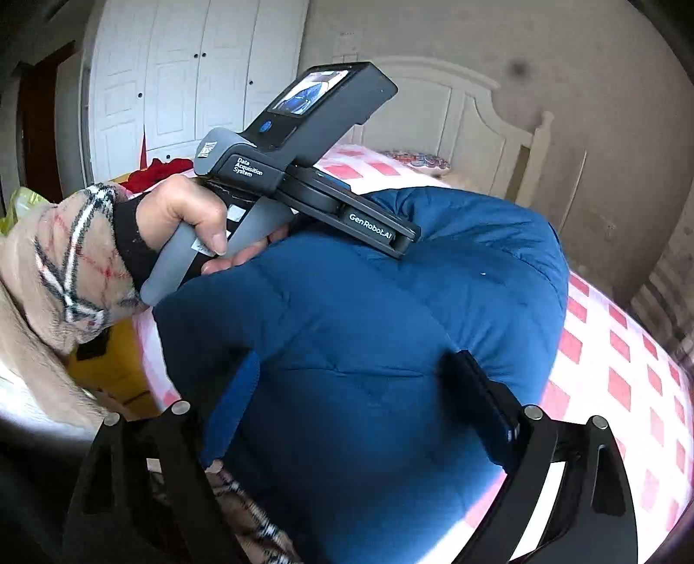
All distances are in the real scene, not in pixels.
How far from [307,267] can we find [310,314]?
0.098 ft

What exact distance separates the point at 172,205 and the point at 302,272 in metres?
0.088

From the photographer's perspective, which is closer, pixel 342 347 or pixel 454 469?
pixel 454 469

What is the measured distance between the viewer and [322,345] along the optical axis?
0.112m

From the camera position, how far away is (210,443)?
0.204 feet

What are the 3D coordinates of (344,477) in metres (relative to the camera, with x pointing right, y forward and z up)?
(-0.001, 0.078, -0.067)

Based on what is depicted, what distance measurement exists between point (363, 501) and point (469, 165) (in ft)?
4.361

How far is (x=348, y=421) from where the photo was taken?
0.092 meters

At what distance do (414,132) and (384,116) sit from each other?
0.790 feet

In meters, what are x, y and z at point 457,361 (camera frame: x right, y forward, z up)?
(0.046, 0.103, -0.031)

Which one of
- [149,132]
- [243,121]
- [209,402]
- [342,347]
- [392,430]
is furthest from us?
[243,121]

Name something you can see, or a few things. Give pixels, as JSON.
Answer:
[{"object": "red garment", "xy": [165, 167]}]

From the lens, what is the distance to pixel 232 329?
0.114 m

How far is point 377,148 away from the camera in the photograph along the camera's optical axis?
56.86 inches

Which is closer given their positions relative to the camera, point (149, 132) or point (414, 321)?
point (414, 321)

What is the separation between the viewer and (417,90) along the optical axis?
110.2cm

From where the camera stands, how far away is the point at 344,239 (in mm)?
163

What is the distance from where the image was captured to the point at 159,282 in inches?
5.61
